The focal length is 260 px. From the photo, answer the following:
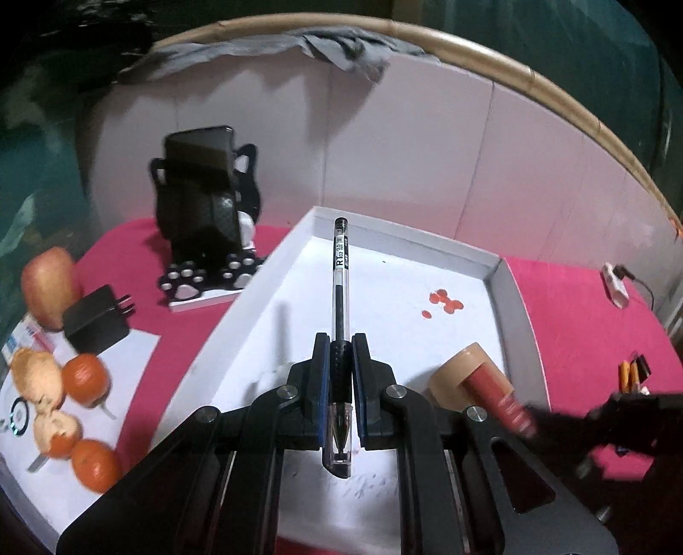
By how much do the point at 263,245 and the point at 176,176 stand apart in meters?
0.135

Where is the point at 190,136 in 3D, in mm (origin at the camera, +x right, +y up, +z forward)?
(-142, 140, 197)

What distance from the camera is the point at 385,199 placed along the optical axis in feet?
1.042

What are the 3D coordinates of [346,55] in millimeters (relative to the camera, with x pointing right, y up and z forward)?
(10, 234, 198)

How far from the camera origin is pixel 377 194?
1.031ft

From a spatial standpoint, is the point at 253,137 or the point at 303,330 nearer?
the point at 303,330

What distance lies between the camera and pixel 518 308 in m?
0.225

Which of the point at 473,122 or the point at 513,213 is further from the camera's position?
the point at 513,213

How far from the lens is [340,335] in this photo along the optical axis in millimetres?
118

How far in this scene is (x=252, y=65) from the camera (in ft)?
0.679

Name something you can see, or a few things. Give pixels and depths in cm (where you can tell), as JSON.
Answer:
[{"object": "apple", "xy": [47, 286]}, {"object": "cat-shaped stand", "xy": [205, 205], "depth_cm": 21.5}, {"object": "charger", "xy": [96, 325]}, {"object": "clear gel pen", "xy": [340, 273]}, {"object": "power strip", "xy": [614, 286]}, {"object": "red bar", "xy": [495, 397], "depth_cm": 13.0}]

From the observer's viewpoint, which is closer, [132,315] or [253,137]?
[132,315]

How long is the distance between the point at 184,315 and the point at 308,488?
179 mm

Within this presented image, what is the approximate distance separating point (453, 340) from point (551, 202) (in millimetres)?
301

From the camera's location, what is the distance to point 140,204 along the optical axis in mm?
305

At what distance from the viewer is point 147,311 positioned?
20.7 centimetres

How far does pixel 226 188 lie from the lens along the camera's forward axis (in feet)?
0.726

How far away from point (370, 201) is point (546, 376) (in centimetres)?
29.4
